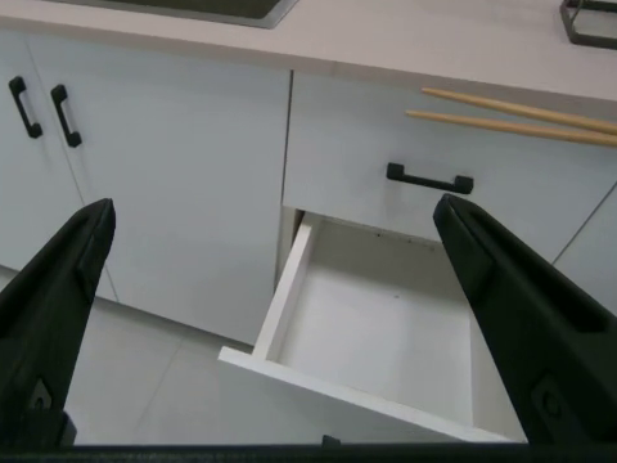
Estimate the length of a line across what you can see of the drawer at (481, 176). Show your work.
Real size ≈ 37.4 cm
Edges: (290, 134), (599, 202)
Size in pixels = √((599 - 290)² + (202 - 134)²) = 316 px
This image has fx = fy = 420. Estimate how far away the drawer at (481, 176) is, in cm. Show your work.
Distance from the camera = focal length × real size / size in pixels = 420 × 37.4 / 316 = 49.7 cm
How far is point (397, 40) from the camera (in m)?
0.502
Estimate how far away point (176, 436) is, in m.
0.894
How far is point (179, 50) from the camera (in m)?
0.504
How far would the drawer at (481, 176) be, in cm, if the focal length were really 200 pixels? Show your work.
Distance from the camera = focal length × real size / size in pixels = 200 × 37.4 / 316 = 23.7 cm
